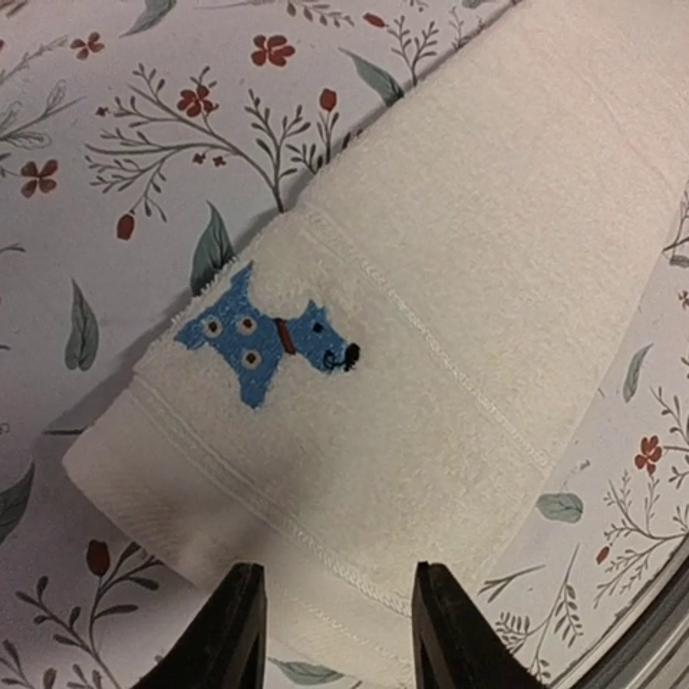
(1) Would the cream towel @ (x=475, y=247) have to move leftward in the picture to reach its centre?
Options: yes | no
Solution: yes
(2) If you ran np.flipud on the photo, which side would the cream towel @ (x=475, y=247) appear on, right or left?
Options: left | right
Solution: right
